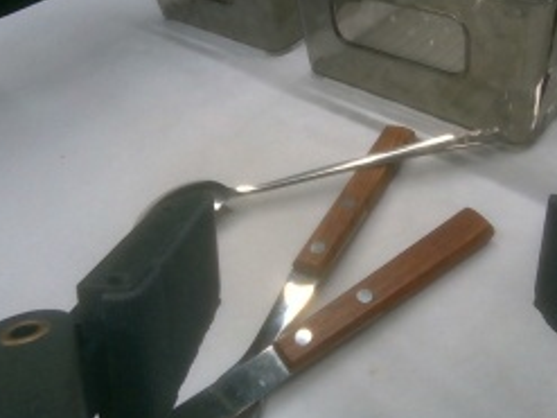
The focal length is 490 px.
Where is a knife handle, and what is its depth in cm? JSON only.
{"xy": [418, 265], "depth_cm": 18.8}
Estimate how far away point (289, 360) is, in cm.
16.7
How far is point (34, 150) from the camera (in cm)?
30.4
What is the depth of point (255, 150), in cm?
27.0
